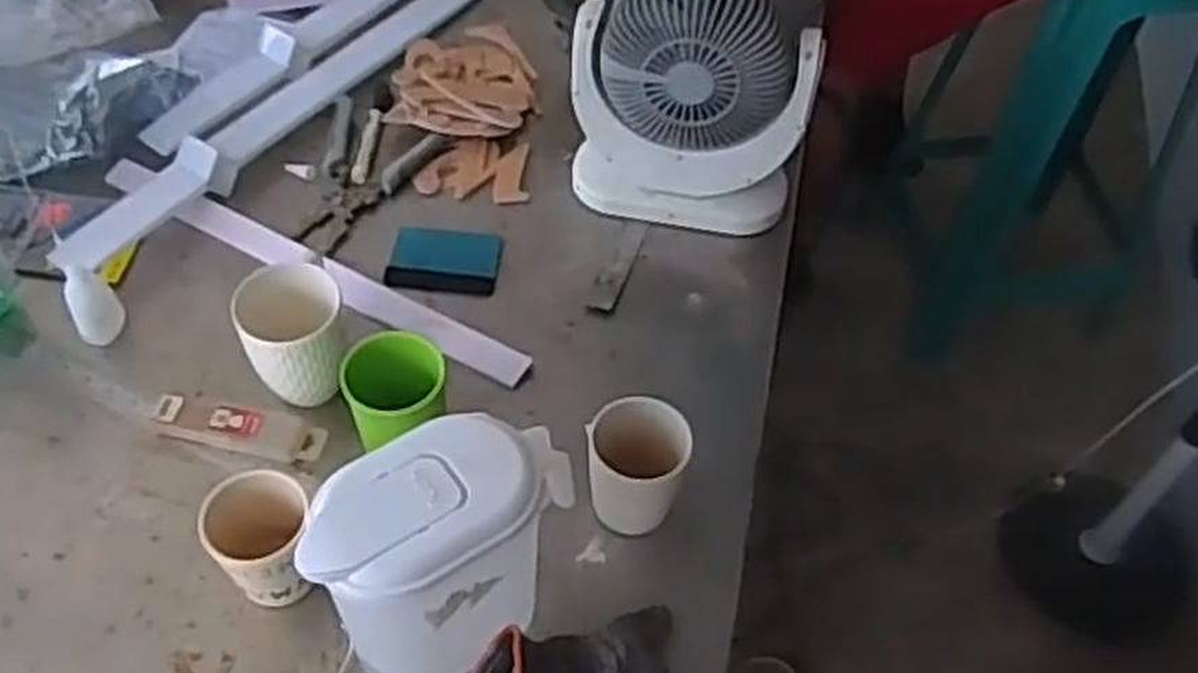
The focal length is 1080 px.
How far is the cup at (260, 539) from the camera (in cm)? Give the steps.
Endpoints: (262, 468), (262, 608)
Physical size ≈ 10.0 cm
Apparent size = 608 − 468 = 140 px
Distance from the camera = focal length × physical size / apparent size = 1080 × 10.0 / 140 = 77.1 cm
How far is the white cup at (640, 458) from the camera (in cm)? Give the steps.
Endpoints: (637, 396), (637, 538)
Physical size ≈ 10.5 cm
Apparent size = 538 − 396 = 142 px
Distance from the camera = focal length × physical size / apparent size = 1080 × 10.5 / 142 = 79.9 cm
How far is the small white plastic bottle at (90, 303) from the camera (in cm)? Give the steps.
Endpoints: (78, 268), (109, 346)
Physical size ≈ 7.2 cm
Apparent size = √((109 − 78)² + (346 − 268)²) = 84 px
Distance from the camera = focal length × physical size / apparent size = 1080 × 7.2 / 84 = 92.6 cm
